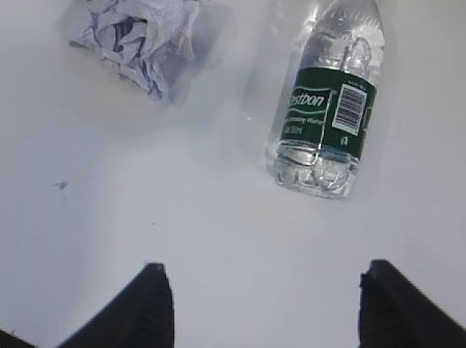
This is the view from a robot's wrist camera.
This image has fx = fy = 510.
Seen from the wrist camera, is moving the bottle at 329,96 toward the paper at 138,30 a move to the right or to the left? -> left
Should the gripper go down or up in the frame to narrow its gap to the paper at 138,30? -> up
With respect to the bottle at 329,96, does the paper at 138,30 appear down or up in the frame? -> up
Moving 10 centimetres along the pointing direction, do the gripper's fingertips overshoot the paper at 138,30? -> no
